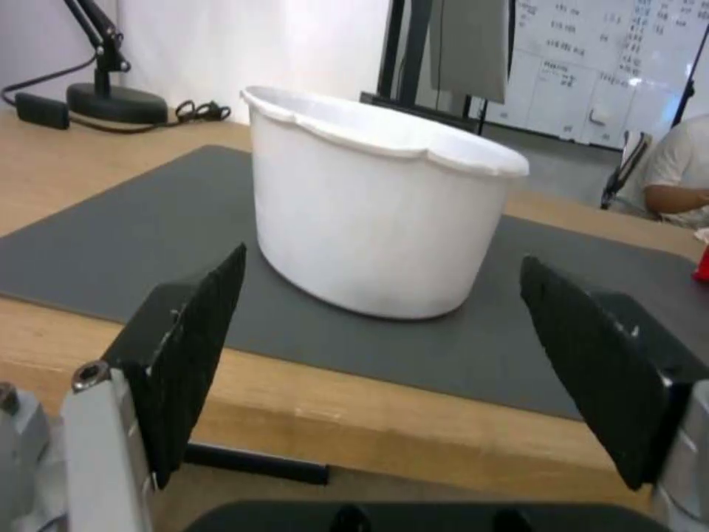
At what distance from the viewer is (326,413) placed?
0.20 meters

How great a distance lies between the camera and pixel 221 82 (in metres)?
0.75

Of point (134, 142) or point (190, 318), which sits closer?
point (190, 318)

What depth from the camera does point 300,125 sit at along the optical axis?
0.21m

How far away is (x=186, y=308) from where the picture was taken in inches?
3.52

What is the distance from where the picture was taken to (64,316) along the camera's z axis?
0.678 ft

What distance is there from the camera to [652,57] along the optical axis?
2640 millimetres

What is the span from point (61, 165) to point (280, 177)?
304 mm

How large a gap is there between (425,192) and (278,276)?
0.13m

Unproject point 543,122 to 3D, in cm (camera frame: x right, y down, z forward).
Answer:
(147.1, -84.9, 275.7)

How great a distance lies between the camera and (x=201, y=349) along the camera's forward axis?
0.318ft

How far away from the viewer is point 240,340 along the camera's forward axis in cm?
21.9

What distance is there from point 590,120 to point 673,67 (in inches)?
24.46

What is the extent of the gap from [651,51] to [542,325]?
352.5 centimetres

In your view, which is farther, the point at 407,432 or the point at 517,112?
the point at 517,112

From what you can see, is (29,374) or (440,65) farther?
(440,65)

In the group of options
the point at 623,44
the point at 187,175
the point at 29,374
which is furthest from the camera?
the point at 623,44

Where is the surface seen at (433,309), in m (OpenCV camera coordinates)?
(0.059, 0.023, 0.267)

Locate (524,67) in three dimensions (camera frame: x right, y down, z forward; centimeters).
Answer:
(128.2, -112.6, 265.9)

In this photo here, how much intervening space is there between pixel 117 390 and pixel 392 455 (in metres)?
0.16

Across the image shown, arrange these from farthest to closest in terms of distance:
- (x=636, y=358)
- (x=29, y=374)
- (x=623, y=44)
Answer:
1. (x=623, y=44)
2. (x=29, y=374)
3. (x=636, y=358)

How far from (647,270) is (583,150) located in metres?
3.06

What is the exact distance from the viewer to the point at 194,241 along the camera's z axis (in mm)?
298
